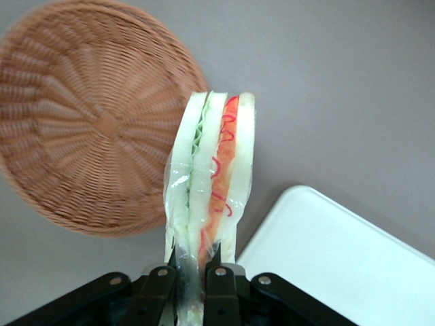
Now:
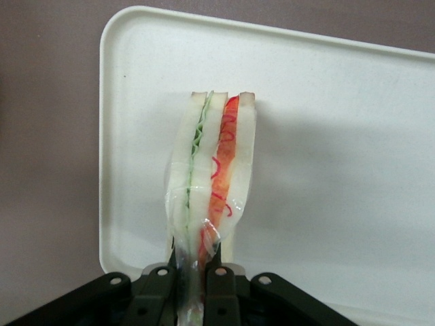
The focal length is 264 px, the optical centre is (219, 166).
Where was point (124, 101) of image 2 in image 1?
[275, 220]
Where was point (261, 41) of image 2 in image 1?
[358, 221]
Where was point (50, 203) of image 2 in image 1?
hidden
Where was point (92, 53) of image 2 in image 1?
[270, 191]
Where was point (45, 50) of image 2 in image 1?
hidden
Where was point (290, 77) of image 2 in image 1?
[364, 241]
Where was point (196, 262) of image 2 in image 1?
moved
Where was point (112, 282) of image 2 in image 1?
on the gripper
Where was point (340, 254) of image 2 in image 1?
out of view
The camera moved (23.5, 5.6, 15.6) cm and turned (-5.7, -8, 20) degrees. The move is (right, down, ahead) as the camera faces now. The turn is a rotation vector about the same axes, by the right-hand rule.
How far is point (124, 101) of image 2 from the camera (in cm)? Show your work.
Same point in image 1: (275, 220)
Lens distortion: small
Corrected for the turn = (275, 220) rotated by (5.7, 8, -20) degrees = (325, 166)
Shift in x = 325 - 124 = 201 px
Pixels from centre = 325 - 219 = 106 px
Depth = (focal length * move right - pixels from centre * move ahead) / shift = (264 * 23.5 - 106 * 15.6) / 201 = (6204 - 1653.6) / 201 = 4550.4 / 201 = 22.6 cm
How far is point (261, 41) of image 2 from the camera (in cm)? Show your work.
Same point in image 1: (358, 221)
Lens distortion: small
Corrected for the turn = (358, 221) rotated by (5.7, 8, -20) degrees = (414, 137)
Shift in x = 414 - 261 = 153 px
Pixels from centre = 414 - 219 = 195 px
Depth = (focal length * move right - pixels from centre * move ahead) / shift = (264 * 23.5 - 195 * 15.6) / 153 = (6204 - 3042) / 153 = 3162 / 153 = 20.7 cm
